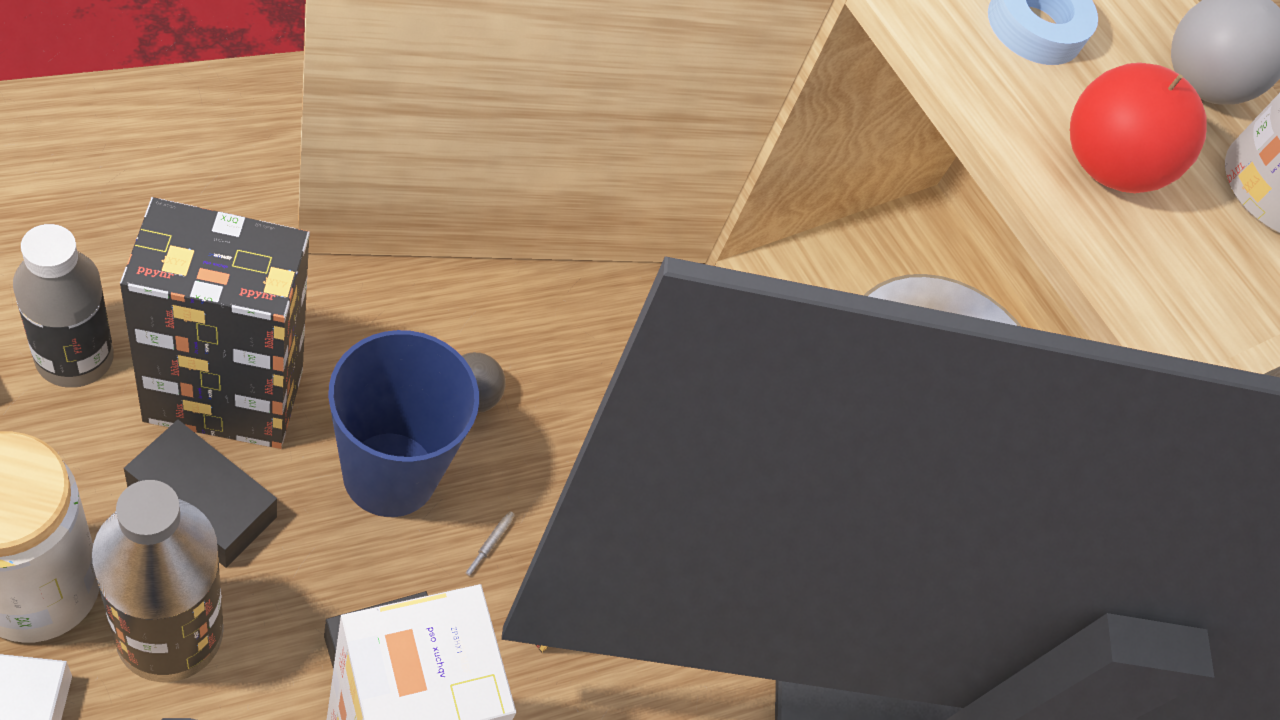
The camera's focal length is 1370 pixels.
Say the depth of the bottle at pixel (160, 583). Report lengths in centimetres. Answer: I'd estimate 71.6 centimetres.
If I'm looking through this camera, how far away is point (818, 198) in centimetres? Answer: The camera is 106.5 centimetres from point (818, 198).
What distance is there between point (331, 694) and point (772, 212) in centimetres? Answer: Approximately 48.6 centimetres.
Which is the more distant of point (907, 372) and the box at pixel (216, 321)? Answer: It would be the box at pixel (216, 321).
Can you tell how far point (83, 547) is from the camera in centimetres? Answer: Point (83, 547) sits about 77.8 centimetres away.
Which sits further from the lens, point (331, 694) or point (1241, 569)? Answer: Point (331, 694) is more distant.
